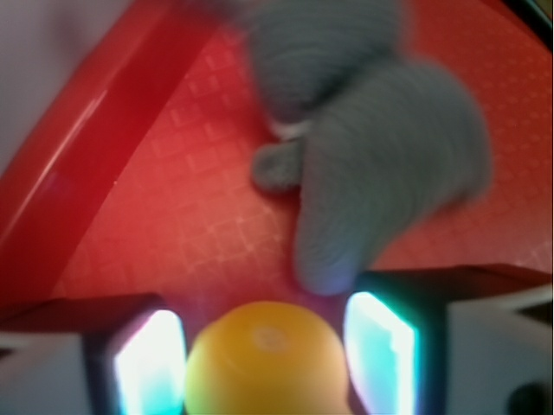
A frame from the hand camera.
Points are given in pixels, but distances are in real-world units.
- Please give distance of the spot at pixel <515, 25> from the spot at pixel <473, 239>. A rough figure will do.
- 11cm
- Please give distance of the spot at pixel <537, 96> from the spot at pixel <507, 150>. A rough figure will do.
- 4cm
- Please give distance of the spot at pixel <489, 246> from the spot at pixel <22, 205>. A rough figure will do.
- 13cm
